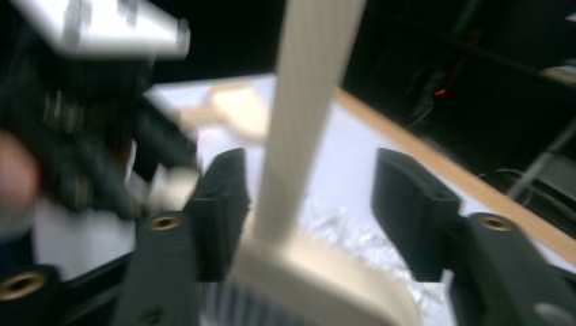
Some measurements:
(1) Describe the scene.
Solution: A blurry close-up shows a cream object with a long upright handle between dark gripper parts. Behind it is a pale table with a wooden-looking edge, some crumpled whitish material and another cream item. More dark machinery is at the left, and the background is dark.
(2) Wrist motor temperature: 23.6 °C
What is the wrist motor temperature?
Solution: The wrist motor temperature is 23.6 °C.
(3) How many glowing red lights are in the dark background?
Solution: There is one glowing red light.
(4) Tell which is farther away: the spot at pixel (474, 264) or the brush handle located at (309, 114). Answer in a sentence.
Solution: Of the two, the spot at pixel (474, 264) and the brush handle located at (309, 114), the farther is the brush handle located at (309, 114).
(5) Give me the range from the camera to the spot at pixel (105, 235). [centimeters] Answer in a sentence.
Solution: The spot at pixel (105, 235) appears at a camera distance of 28.2 cm.
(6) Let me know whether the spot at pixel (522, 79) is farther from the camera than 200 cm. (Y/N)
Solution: N.
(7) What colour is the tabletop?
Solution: The tabletop is white.
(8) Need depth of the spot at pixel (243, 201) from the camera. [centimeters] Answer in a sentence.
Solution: The depth at the spot at pixel (243, 201) is 8.9 cm.
